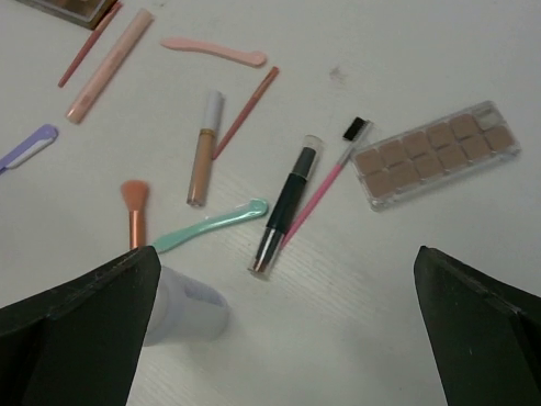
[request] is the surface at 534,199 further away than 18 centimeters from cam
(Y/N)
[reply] Y.
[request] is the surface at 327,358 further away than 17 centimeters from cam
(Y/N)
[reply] Y.
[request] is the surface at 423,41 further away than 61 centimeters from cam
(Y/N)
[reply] N.
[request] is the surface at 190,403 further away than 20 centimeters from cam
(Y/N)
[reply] Y.
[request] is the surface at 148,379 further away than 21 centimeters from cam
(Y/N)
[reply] Y.
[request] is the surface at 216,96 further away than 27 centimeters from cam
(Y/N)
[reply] Y.
